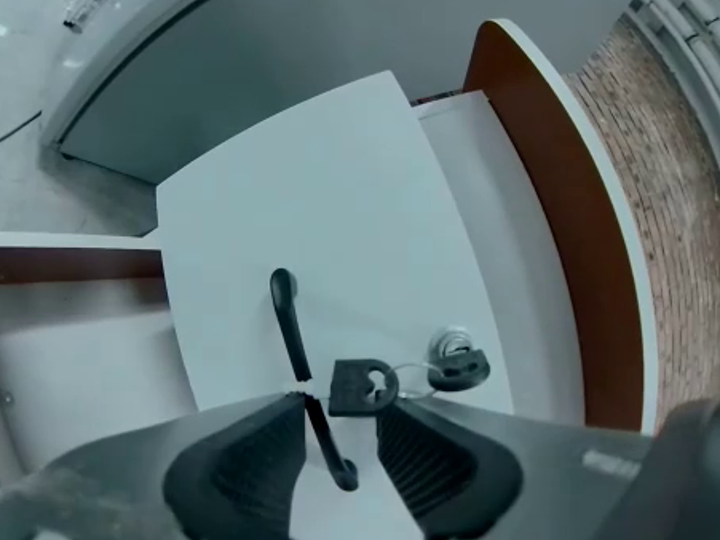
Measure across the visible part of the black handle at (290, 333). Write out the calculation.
True size ≈ 4.9 cm
Edge pixels: (280, 268), (298, 379)
Size in pixels = sqrt((298 - 280)^2 + (379 - 268)^2) = 112 px
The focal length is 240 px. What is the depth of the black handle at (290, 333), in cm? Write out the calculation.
Distance = focal length * true size / size in pixels = 240 * 4.9 / 112 = 10.5 cm
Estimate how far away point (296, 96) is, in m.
0.49
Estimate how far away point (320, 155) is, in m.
0.11
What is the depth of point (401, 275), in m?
0.10
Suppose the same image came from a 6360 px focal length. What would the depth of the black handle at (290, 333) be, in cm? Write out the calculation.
Distance = focal length * true size / size in pixels = 6360 * 4.9 / 112 = 278.3 cm
